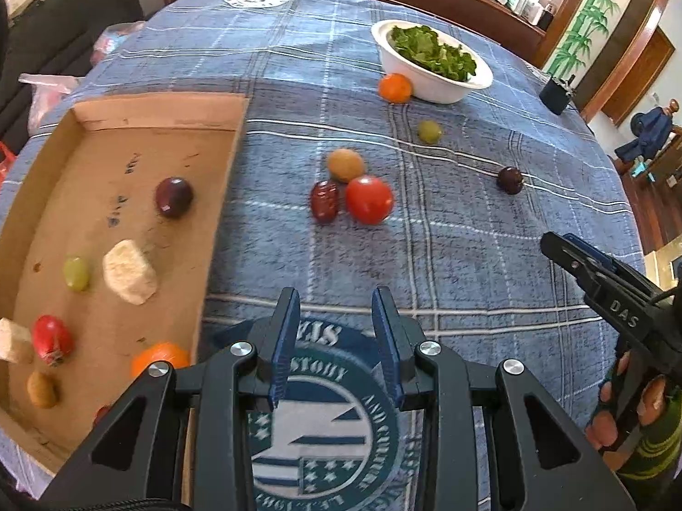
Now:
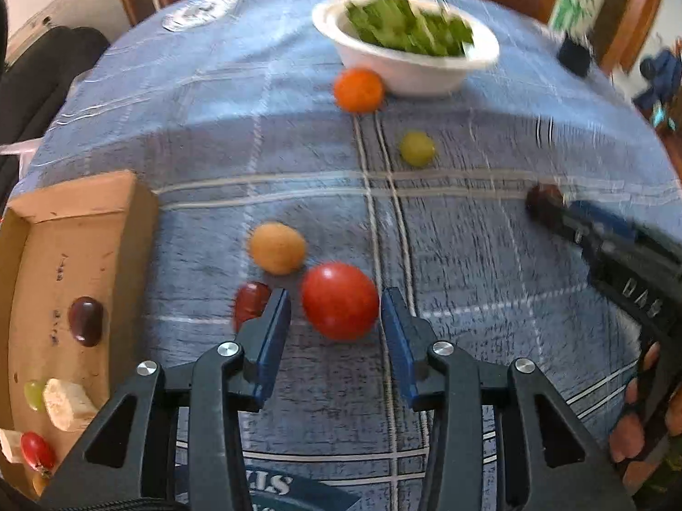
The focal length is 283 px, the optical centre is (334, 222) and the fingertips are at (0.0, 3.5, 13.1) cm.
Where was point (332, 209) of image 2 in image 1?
[377, 153]
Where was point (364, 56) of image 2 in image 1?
[402, 66]
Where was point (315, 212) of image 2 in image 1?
[365, 152]
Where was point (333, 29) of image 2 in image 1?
[385, 42]
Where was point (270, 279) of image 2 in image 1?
[336, 184]
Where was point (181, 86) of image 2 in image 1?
[254, 52]
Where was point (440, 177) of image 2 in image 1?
[441, 151]
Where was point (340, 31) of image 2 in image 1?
[388, 44]
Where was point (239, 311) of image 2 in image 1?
[315, 200]
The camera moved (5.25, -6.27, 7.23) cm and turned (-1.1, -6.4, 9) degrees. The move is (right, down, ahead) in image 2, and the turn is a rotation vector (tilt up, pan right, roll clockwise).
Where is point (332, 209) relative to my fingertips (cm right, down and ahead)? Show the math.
Same point in image 1: (377, 153)
Lens distortion: small
Corrected for the turn = (377, 153) rotated by (1.1, 6.4, -9) degrees = (398, 137)
Parallax in y = 137 - 209 = -72 px
Pixels from centre = 137 - 222 = -85 px
Depth = (focal length · move down - pixels from centre · move ahead) / parallax = (283 · (-6.27) - (-85) · 7.23) / (-72) = (-1774.41 - (-614.55)) / (-72) = -1159.86 / (-72) = 16.1 cm
Right of the camera = (x - centre x) · depth / focal length = (332 - 334) · 16.1 / 283 = -0.1 cm
Down from the camera = (y - centre y) · depth / focal length = (209 - 222) · 16.1 / 283 = -0.7 cm
From the fingertips = (right, down, depth) - fingertips = (-0.1, -0.7, 16.1) - (0.0, 3.5, 13.1) = (-0.1, -4.2, 3.0) cm
Would closing now pinch that exact spot? no
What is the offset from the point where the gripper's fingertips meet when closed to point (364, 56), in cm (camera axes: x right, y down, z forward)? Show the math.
Same point in image 1: (402, 66)
Lens distortion: too large to triangulate
Depth by eye ≈ 16.5 cm
Right of the camera ≈ 2.0 cm
Down from the camera ≈ -11.1 cm
From the fingertips = (right, down, depth) - fingertips = (2.0, -11.1, 16.5) - (0.0, 3.5, 13.1) = (2.0, -14.6, 3.4) cm
Would closing now pinch that exact spot? no
